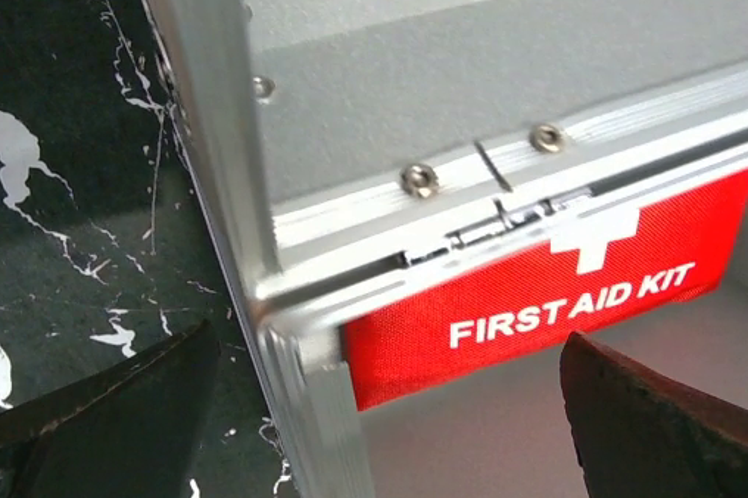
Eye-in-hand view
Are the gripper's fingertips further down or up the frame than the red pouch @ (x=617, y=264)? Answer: down
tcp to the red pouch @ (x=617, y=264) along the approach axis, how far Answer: 7 cm
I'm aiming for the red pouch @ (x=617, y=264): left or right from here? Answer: right
